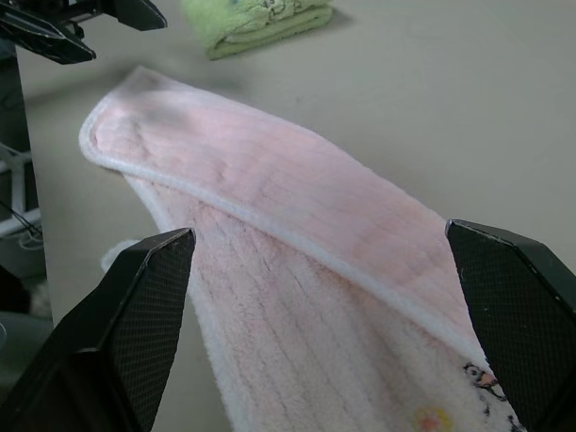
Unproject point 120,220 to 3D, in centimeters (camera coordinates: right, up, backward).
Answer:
(-11.7, -0.3, -26.1)

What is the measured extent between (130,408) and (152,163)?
254 millimetres

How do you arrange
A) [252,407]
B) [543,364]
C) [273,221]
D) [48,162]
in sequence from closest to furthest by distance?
1. [543,364]
2. [252,407]
3. [273,221]
4. [48,162]

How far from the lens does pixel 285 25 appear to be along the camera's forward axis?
0.428 meters

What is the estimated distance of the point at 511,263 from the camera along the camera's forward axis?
74 mm

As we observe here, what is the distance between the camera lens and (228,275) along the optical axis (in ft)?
0.690

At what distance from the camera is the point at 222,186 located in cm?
25.3

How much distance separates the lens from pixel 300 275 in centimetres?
20.5

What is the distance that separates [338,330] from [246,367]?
0.048m

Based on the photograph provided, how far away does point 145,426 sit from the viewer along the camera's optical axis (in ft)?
0.221

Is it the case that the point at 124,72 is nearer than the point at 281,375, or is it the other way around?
the point at 281,375

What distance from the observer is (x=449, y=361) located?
0.170 metres

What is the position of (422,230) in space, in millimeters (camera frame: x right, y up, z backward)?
(82, -9, -225)

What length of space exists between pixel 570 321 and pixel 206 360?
0.532ft

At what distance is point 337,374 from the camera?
17.0cm

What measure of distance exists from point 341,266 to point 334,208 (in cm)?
5.3

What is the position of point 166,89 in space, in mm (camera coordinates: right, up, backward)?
(-126, 132, -387)

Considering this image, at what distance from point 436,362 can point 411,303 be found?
0.103ft

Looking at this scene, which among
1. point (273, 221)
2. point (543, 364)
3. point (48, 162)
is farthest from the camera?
point (48, 162)

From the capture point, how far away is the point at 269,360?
0.177 meters

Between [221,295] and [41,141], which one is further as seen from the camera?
[41,141]

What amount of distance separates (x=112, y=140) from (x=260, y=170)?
147mm

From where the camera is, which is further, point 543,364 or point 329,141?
point 329,141
